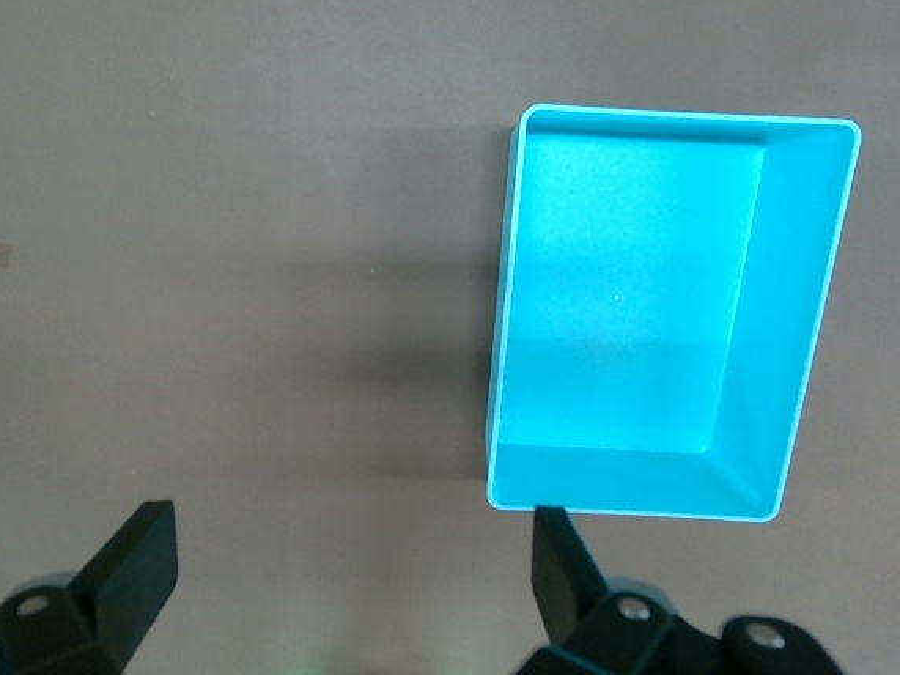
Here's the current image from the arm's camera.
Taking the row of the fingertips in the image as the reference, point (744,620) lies below it.
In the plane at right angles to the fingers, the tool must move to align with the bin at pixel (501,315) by 9 cm right and 1 cm up.
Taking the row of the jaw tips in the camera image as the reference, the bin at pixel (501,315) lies above it.
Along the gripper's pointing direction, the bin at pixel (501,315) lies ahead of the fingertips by 33 cm.
